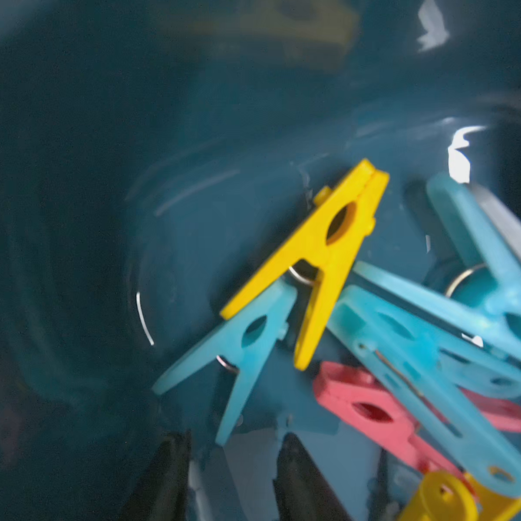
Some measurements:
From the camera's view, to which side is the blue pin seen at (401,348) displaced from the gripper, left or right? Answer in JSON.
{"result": "right"}
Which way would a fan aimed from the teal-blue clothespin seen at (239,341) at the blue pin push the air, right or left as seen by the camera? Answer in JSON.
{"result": "right"}
